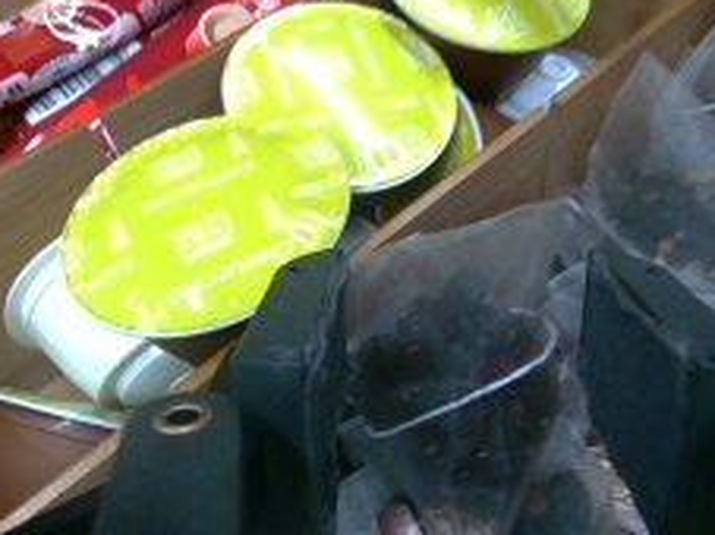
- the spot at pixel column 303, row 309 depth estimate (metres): 0.08
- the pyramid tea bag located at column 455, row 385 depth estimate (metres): 0.11
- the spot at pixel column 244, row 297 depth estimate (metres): 0.11
